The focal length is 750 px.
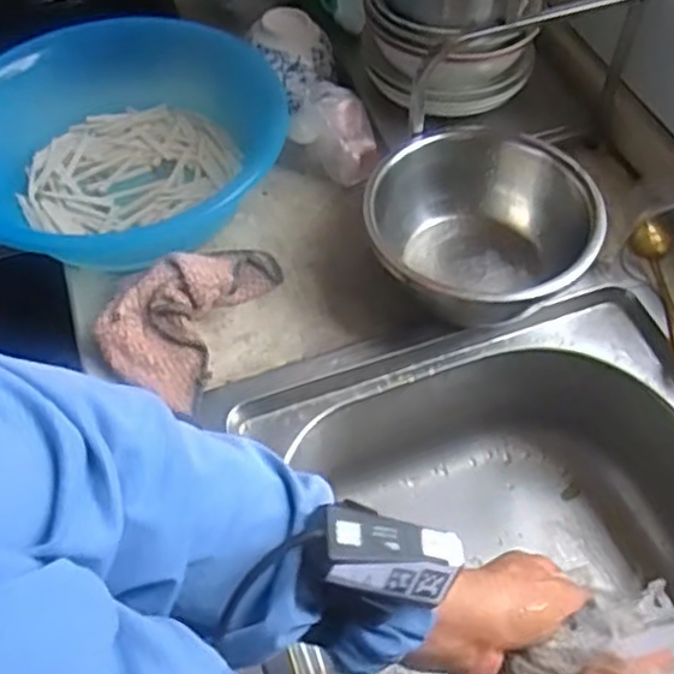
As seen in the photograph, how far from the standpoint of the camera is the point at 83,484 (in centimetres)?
29.8

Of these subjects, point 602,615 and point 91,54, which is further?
point 91,54

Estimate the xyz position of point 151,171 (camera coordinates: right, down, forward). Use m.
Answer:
(-0.187, -0.168, 0.758)

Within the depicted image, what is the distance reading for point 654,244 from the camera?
2.236ft

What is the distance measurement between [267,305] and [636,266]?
346mm

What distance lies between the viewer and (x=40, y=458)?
286 millimetres

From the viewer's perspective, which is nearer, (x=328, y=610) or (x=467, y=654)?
(x=328, y=610)

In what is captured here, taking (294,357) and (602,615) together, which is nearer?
(602,615)

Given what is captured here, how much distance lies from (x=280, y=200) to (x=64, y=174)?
21.7 centimetres

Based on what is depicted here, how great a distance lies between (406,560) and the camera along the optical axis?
1.145 ft

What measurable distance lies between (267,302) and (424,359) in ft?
0.495

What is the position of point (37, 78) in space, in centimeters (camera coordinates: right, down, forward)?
(-30.3, -26.2, 75.6)

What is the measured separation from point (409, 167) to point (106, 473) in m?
0.460

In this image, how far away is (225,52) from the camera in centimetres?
77.6

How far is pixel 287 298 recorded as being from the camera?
689mm

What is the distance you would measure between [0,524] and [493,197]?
542 millimetres

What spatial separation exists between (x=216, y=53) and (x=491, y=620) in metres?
0.615

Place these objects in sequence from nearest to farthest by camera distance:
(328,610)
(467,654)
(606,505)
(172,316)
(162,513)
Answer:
(162,513) → (328,610) → (467,654) → (172,316) → (606,505)

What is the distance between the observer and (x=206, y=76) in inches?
30.96

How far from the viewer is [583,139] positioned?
2.551 feet

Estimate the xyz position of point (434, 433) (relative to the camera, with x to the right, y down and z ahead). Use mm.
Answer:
(100, 97, 774)

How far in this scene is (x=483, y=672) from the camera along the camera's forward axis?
0.420 meters

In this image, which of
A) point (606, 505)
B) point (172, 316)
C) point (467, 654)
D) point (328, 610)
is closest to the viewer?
point (328, 610)
